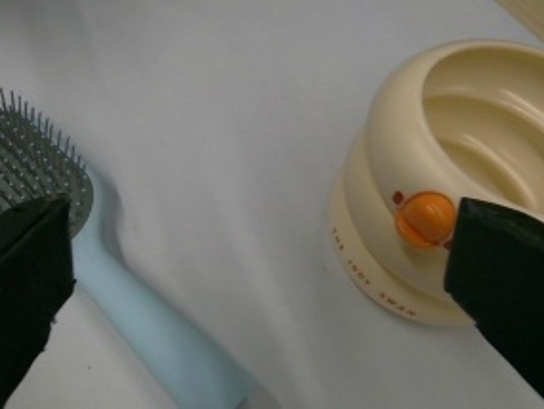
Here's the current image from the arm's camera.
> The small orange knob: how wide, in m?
~0.020m.
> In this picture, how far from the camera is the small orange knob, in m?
~0.135m.
